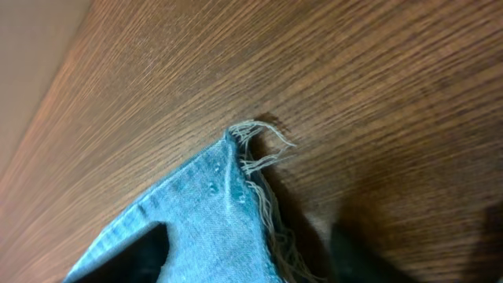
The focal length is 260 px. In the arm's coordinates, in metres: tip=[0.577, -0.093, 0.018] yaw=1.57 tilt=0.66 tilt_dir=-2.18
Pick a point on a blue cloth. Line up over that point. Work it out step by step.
Blue cloth: at (212, 200)
Spot straight below the gripper: (274, 217)
Offset right in the image ~ -0.036 m
Offset up in the image ~ 0.001 m
Image right, in the arm's axes = (cos(yaw), sin(yaw)) = (cos(1.57), sin(1.57)) = (0.001, 1.000)
Image up, in the arm's axes = (-sin(yaw), cos(yaw)) = (-1.000, 0.001)
Move = offset right * image right + offset up * image up = -0.036 * (0.001, 1.000) + 0.001 * (-1.000, 0.001) = (-0.001, -0.036) m
Goal = tip + move = (0.577, -0.093) + (-0.001, -0.036) = (0.576, -0.129) m
Distance to move = sqrt((-0.001)**2 + (-0.036)**2) = 0.036 m
Lined up before moving (within 0.02 m)? 0.036 >= 0.02, so no
